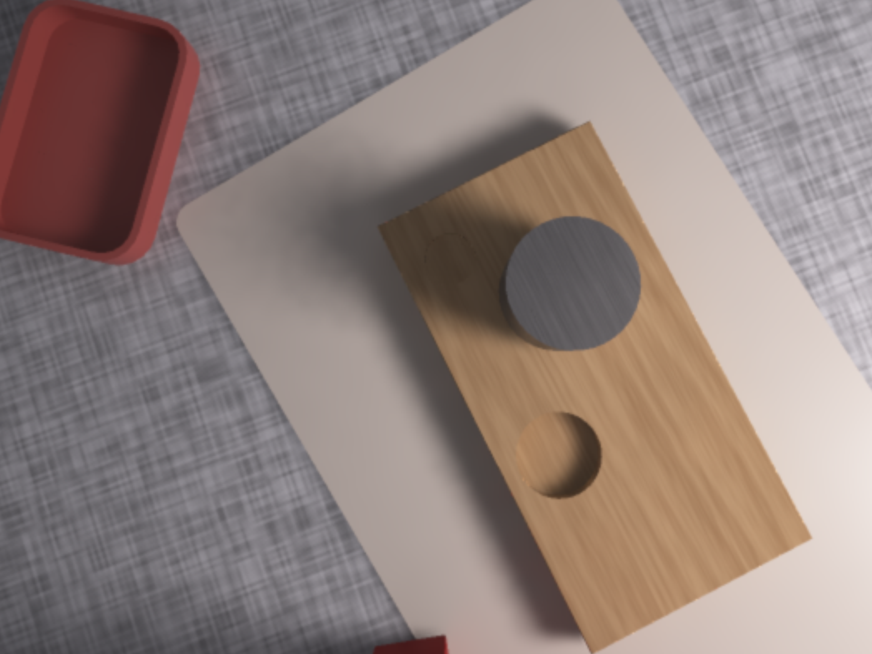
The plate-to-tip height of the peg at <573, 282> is 5cm.
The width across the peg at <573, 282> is 5cm.
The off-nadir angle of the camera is 2°.
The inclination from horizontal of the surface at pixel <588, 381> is 0°.
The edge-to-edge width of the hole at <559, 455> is 4cm.
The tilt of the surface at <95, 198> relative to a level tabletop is 0°.
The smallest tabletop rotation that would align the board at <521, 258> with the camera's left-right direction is 63°.
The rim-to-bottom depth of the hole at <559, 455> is 1cm.
